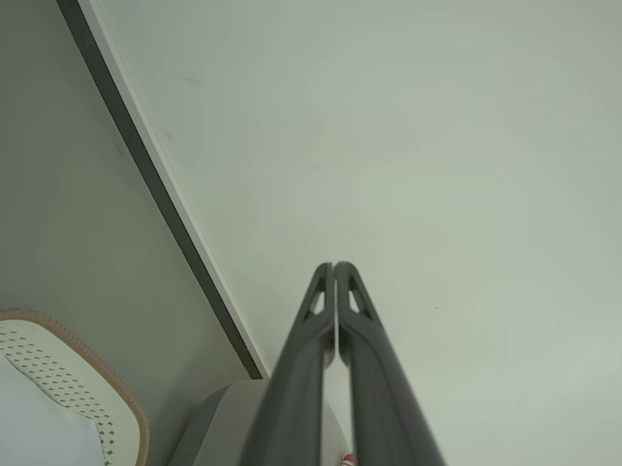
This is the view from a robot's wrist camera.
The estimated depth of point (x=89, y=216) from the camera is 57.9cm.
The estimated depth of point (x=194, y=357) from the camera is 78.2cm.
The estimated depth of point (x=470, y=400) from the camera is 91.4cm.
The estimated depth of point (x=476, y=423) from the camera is 96.3cm.
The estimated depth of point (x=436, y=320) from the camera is 78.8cm.
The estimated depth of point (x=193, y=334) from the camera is 79.1cm.
